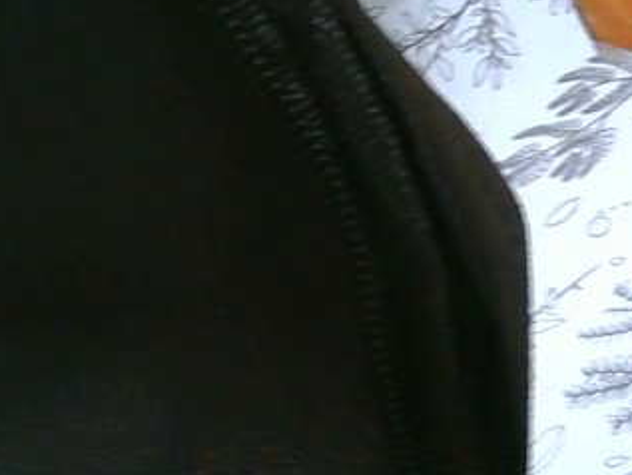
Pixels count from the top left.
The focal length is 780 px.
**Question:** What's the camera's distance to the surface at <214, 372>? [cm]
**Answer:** 12.0 cm

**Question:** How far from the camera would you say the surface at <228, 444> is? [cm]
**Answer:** 11.9 cm

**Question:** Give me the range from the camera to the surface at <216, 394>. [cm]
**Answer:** 12.0 cm

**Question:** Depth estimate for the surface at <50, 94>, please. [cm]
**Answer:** 12.1 cm

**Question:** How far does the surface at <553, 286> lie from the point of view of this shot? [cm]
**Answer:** 22.5 cm

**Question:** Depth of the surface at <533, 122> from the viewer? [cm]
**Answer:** 21.6 cm

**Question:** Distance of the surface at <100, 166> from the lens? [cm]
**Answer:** 12.1 cm

